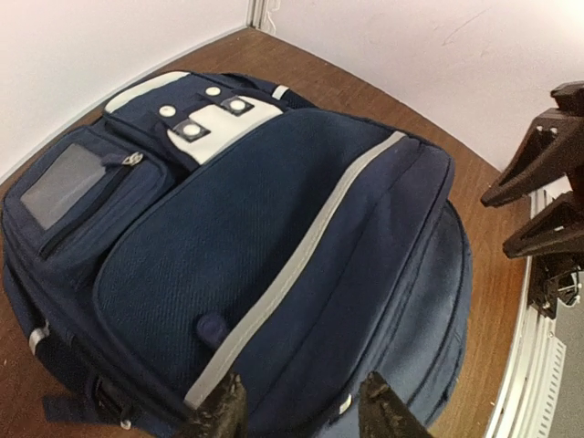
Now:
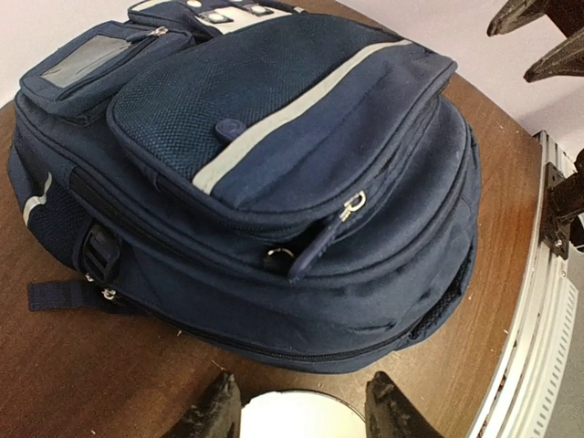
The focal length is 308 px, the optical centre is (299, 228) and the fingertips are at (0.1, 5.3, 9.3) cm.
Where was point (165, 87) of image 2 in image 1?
[142, 272]
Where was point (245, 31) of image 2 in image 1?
[221, 161]
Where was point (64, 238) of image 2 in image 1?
[73, 374]
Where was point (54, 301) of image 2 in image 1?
[69, 416]
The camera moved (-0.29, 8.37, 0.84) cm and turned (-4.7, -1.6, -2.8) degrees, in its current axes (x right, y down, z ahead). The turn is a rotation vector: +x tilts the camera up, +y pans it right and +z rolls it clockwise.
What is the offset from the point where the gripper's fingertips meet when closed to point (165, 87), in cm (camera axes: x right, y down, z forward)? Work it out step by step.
Match in image 1: (142, 272)
Lens distortion: too large to triangulate
Depth ~ 14.7 cm
Right of the camera ~ -7.4 cm
Down from the camera ~ -7.8 cm
From the fingertips = (right, down, depth) - fingertips = (-7.4, -7.8, 14.7) - (0.1, 5.3, 9.3) = (-7.5, -13.1, 5.4) cm
Between the fingers? no
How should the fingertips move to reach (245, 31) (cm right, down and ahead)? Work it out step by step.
Match in image 1: (221, 161)
Lens distortion: too large to triangulate
Depth ~ 19.6 cm
Right of the camera ~ -4.0 cm
Down from the camera ~ -14.7 cm
From the fingertips = (right, down, depth) - fingertips = (-4.0, -14.7, 19.6) - (0.1, 5.3, 9.3) = (-4.1, -20.0, 10.3) cm
Between the fingers? no
